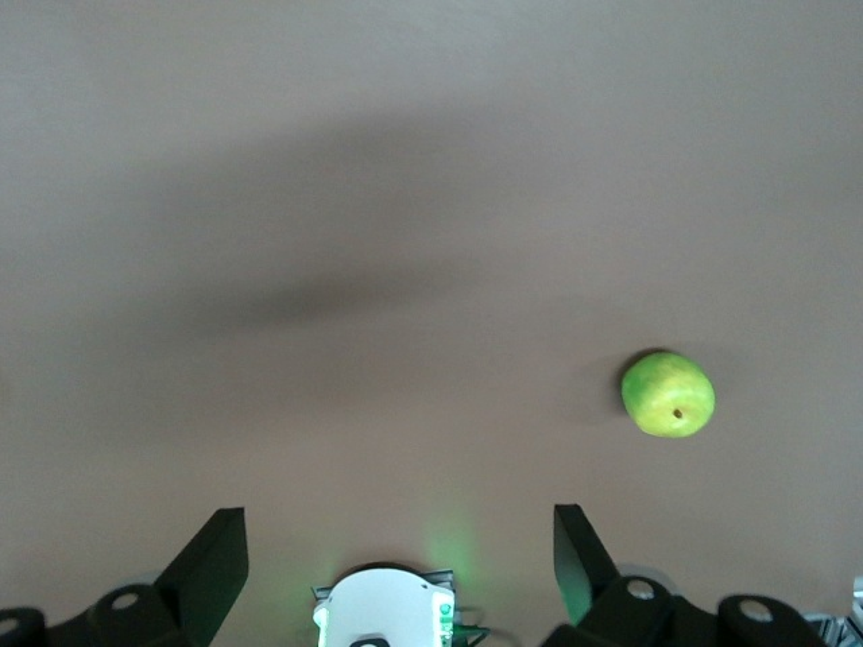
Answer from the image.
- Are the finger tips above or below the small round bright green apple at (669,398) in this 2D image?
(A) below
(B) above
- A
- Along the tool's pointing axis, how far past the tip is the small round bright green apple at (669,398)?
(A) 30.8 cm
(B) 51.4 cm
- A
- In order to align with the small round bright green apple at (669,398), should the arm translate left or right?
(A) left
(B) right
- B
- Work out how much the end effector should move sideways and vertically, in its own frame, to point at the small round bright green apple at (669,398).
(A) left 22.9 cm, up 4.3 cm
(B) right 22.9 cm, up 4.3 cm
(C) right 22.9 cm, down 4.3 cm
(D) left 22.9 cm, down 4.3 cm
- C
